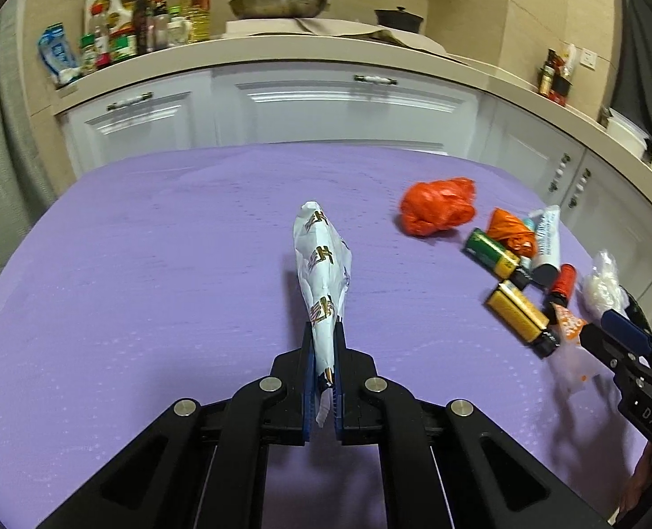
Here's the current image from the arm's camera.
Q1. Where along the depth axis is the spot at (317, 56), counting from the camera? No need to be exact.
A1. 495 mm

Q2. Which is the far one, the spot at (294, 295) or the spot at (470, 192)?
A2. the spot at (470, 192)

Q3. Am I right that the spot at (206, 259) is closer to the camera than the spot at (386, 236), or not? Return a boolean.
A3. true

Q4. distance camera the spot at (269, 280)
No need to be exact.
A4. 191 mm

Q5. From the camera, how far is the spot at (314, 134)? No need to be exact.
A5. 655 mm

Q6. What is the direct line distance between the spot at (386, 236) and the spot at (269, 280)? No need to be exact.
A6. 109 mm

